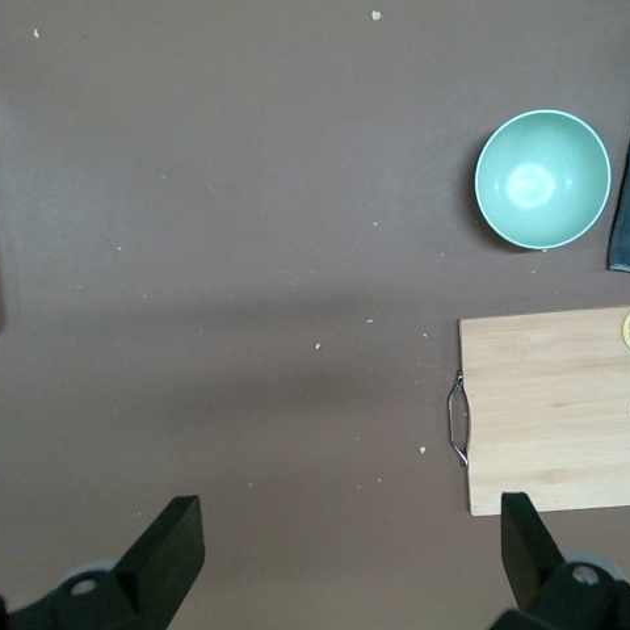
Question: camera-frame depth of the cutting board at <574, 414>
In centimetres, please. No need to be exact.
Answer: 58 cm

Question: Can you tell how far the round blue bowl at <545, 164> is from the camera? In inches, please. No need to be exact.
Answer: 21 in

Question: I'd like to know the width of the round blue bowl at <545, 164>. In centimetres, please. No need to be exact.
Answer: 13 cm

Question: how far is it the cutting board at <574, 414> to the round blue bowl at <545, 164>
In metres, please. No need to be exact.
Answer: 0.28 m

